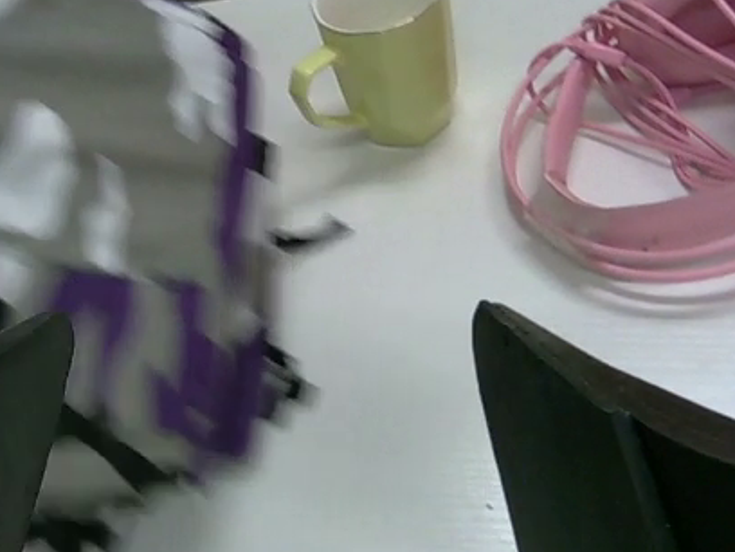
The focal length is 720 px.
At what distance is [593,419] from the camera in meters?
0.096

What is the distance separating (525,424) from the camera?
12.4 centimetres

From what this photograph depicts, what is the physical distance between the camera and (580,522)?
10.2cm

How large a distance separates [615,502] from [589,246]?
327 millimetres

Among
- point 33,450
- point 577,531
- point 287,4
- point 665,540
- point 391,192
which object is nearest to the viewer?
point 665,540

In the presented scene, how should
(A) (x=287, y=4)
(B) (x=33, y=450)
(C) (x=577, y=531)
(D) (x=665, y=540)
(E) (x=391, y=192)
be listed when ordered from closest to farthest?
(D) (x=665, y=540)
(C) (x=577, y=531)
(B) (x=33, y=450)
(E) (x=391, y=192)
(A) (x=287, y=4)

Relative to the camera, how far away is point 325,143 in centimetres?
51.4

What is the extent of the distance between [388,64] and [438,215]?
0.099 metres

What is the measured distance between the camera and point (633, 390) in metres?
0.102

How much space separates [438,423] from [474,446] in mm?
22

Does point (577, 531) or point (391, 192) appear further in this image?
point (391, 192)

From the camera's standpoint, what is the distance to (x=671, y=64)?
1.418 feet

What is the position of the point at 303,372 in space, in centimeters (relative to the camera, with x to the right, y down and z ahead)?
(-3.8, 5.5, 41.4)

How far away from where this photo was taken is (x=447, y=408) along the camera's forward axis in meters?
0.385

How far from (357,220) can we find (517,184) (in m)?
0.103

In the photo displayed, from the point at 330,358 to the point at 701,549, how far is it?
34.9 cm

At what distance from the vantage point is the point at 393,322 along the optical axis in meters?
0.420

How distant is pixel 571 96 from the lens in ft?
1.443

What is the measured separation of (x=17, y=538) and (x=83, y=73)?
0.242 m

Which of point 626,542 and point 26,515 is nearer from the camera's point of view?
point 626,542

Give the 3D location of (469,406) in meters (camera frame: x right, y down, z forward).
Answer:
(0.052, 0.067, 0.382)

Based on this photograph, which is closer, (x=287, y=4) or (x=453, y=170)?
(x=453, y=170)

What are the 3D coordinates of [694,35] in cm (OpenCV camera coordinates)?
(18.5, -13.7, 41.3)
